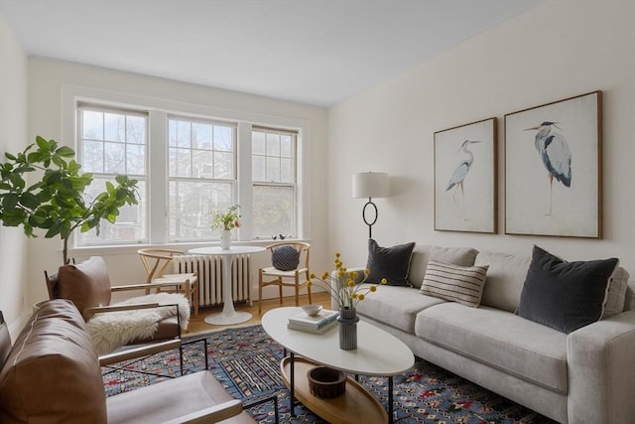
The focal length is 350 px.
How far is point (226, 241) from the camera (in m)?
3.949
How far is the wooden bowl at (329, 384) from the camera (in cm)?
199.6
